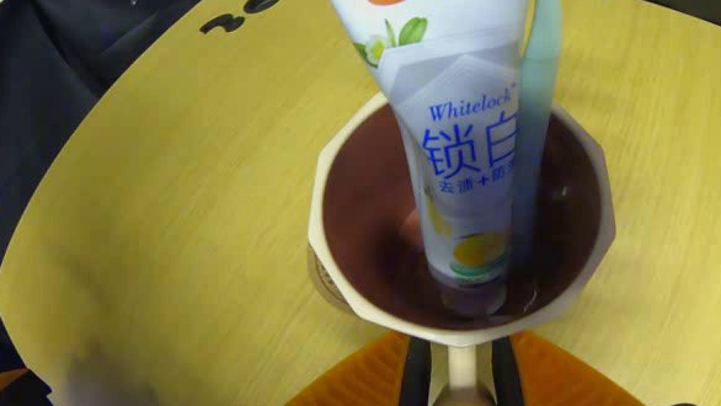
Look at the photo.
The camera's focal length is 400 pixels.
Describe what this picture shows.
A mostly white tube labelled "Whitelock" stands in a brown-lined cup beside a pale green item, above a light wood-look table, with orange and black gripper parts at the bottom edge.

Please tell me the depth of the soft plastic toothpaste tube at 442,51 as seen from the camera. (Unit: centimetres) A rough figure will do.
7 centimetres

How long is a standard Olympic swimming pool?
A standard Olympic swimming pool is 50 metres long.

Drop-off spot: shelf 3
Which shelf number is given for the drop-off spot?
Shelf 3

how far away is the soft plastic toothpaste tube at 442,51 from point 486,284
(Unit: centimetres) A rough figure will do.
9 centimetres

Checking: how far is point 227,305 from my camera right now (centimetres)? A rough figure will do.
26 centimetres

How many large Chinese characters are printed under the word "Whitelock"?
There are two large Chinese characters.

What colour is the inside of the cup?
Dark reddish brown

